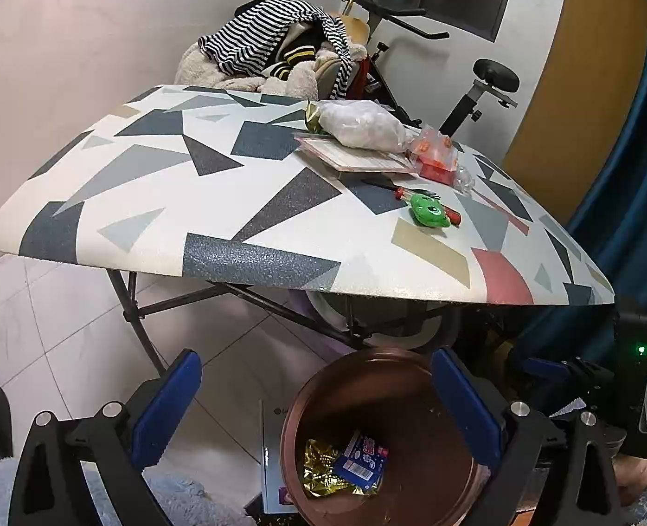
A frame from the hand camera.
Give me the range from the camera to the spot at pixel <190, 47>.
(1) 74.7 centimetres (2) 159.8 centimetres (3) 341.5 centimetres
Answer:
(1)
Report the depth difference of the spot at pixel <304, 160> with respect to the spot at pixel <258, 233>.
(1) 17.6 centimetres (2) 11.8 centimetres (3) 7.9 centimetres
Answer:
(2)
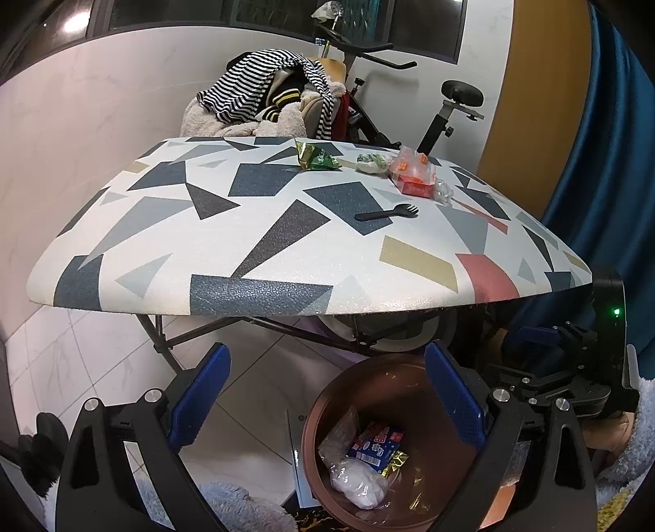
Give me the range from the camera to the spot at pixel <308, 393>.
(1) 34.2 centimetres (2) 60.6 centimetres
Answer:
(2)
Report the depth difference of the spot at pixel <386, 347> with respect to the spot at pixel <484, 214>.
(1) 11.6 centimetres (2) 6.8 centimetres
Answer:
(1)
